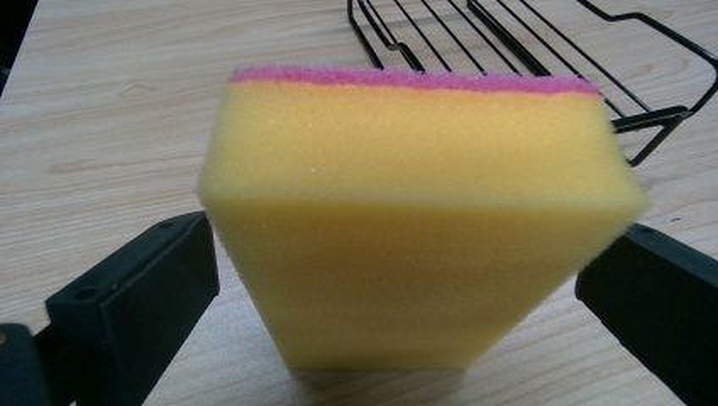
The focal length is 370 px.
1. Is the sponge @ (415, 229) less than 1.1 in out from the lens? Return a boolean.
false
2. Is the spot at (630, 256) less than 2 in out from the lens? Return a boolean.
false
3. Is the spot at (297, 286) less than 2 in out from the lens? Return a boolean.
false
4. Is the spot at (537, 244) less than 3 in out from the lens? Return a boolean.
true
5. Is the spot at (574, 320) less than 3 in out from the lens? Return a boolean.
false
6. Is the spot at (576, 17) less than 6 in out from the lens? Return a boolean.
false
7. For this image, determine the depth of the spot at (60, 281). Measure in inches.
6.2 in
